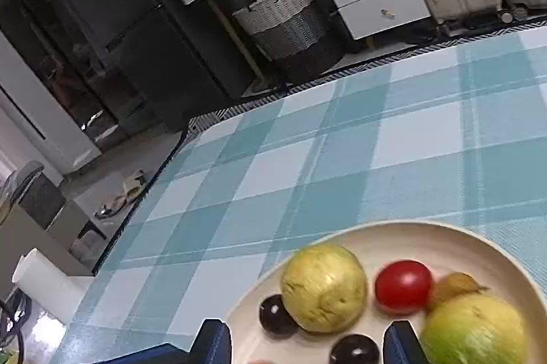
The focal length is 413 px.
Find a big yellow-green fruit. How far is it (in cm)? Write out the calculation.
Pixel: (325, 288)
Opposite edges: (317, 244), (331, 335)
Size in the image = sqrt((331 - 317)^2 + (335 - 244)^2) = 92 px
Actual size ≈ 4.9 cm
Depth = focal length * actual size / size in the image = 413 * 4.9 / 92 = 22.0 cm
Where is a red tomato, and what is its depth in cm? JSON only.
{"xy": [403, 285], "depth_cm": 20.4}
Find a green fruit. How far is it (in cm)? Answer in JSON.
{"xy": [475, 352], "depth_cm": 14.0}
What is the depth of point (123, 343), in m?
0.34
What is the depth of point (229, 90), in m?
1.98
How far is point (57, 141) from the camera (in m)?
2.82
